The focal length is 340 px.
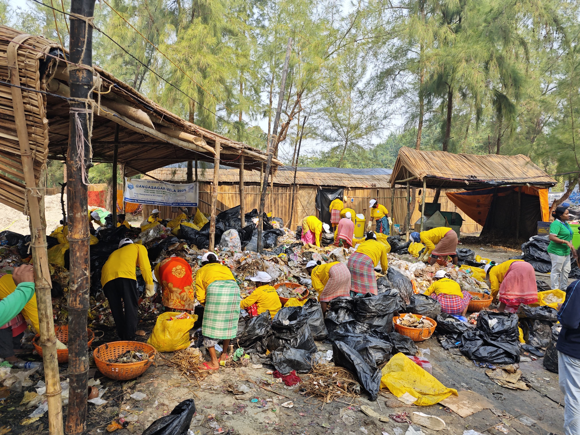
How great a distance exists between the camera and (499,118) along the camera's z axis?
1520 centimetres

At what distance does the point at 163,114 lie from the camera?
4508 millimetres

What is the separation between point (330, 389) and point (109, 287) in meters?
2.95

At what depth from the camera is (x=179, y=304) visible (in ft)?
15.5

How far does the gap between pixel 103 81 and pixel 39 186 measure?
4.56 ft

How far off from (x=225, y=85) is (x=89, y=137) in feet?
35.5

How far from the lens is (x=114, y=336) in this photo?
4.70 m

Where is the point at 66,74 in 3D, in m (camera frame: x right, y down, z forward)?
(-1.95, -1.25, 2.94)

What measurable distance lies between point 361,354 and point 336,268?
1.51m

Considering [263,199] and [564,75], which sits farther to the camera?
[564,75]

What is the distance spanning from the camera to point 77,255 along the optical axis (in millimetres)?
2316

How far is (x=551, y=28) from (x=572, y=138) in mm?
5044

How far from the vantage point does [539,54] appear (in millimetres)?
15227

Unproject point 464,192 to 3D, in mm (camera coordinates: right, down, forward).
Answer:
(7404, -1051, 14359)

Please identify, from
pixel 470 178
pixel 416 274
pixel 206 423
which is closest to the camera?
pixel 206 423

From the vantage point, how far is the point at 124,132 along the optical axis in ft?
23.0

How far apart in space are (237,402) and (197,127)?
4275 millimetres

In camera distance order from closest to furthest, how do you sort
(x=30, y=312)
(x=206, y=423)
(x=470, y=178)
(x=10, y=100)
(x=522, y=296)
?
1. (x=10, y=100)
2. (x=206, y=423)
3. (x=30, y=312)
4. (x=522, y=296)
5. (x=470, y=178)

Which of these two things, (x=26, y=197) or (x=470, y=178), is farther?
(x=470, y=178)

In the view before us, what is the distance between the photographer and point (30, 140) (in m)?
2.27

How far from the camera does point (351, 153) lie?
3128 centimetres

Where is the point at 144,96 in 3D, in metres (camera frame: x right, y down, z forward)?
(-1.67, -1.40, 3.89)

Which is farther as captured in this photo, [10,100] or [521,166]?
[521,166]
